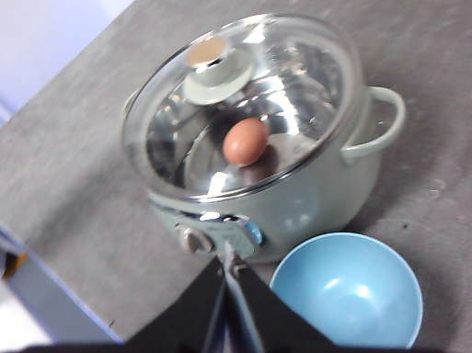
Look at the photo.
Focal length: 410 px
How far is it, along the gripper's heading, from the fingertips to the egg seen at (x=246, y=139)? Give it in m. 0.305 metres
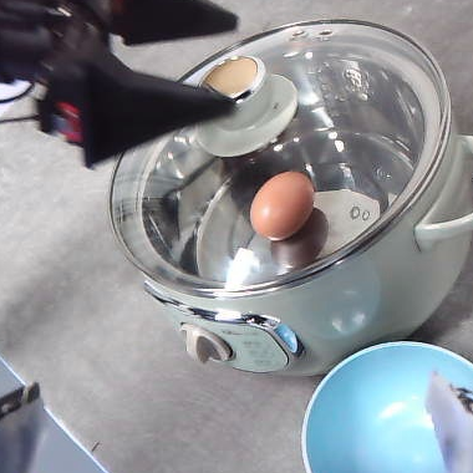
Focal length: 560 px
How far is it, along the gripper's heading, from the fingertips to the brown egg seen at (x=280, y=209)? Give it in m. 0.295 metres
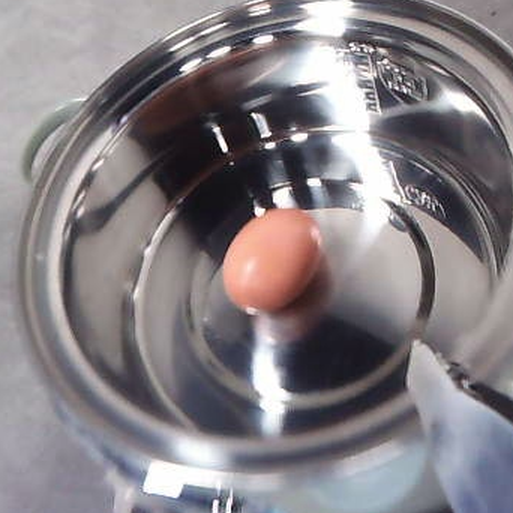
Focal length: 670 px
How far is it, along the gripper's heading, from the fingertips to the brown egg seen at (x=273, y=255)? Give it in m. 0.184 metres
